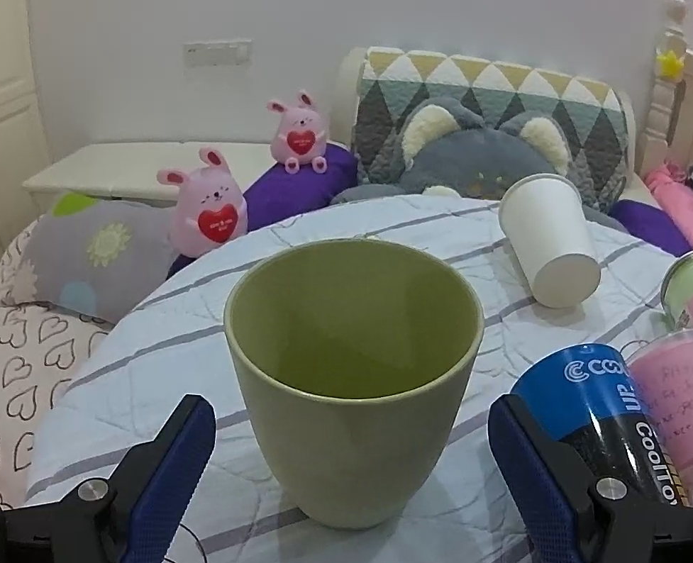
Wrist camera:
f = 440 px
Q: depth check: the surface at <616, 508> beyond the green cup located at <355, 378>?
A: nope
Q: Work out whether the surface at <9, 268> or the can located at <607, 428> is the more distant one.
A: surface at <9, 268>
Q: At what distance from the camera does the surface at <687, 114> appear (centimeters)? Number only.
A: 87.2
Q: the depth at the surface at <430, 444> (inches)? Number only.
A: 5.1
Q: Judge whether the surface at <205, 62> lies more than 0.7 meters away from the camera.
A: yep
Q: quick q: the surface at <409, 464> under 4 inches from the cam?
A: nope
